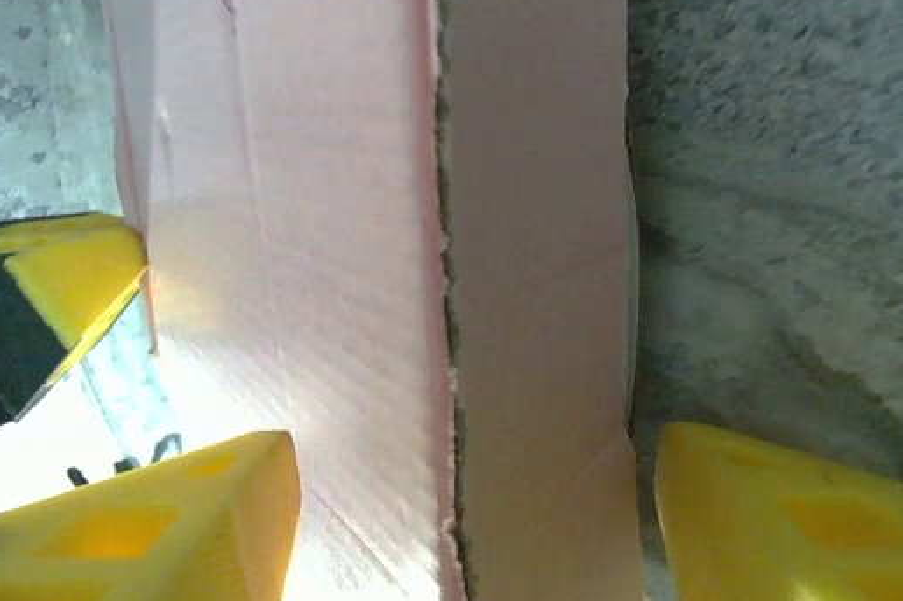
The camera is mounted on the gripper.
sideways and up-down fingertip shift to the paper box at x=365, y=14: left by 1 centimeter / up by 6 centimeters
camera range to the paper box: 8 centimeters
